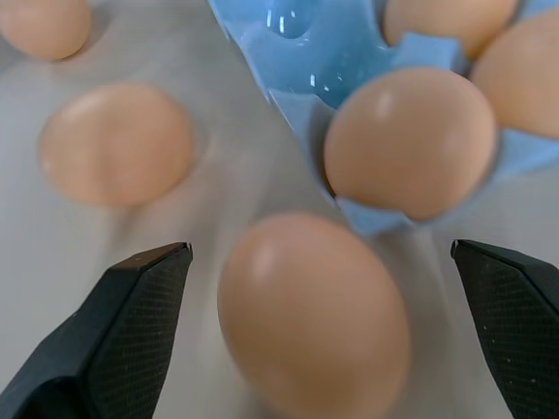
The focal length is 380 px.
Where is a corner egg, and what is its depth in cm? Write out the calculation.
Position in the image: (412, 139)
Endpoints: (334, 117), (491, 163)
Apparent size = √((491 − 334)² + (163 − 117)²) = 164 px
True size ≈ 3.9 cm
Depth = focal length × true size / apparent size = 380 × 3.9 / 164 = 9.0 cm
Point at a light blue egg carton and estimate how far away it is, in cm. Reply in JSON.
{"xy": [313, 45], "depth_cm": 13.6}
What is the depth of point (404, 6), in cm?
11.8
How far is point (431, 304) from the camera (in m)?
0.10
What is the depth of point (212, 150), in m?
0.14
